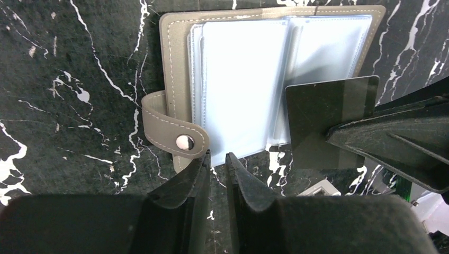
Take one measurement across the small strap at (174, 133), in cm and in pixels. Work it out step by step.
Physical span ≈ 4.3 cm
Opposite edges: (142, 101), (198, 157)
Span in the image = sqrt((198 - 142)^2 + (157 - 101)^2) = 79 px
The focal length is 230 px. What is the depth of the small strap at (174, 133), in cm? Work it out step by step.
Distance from the camera = focal length * physical span / span in the image = 230 * 4.3 / 79 = 12.5 cm
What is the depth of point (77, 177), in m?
0.147
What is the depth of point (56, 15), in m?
0.099
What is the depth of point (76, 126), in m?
0.129
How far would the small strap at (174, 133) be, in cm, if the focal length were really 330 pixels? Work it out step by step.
Distance from the camera = focal length * physical span / span in the image = 330 * 4.3 / 79 = 18.0 cm
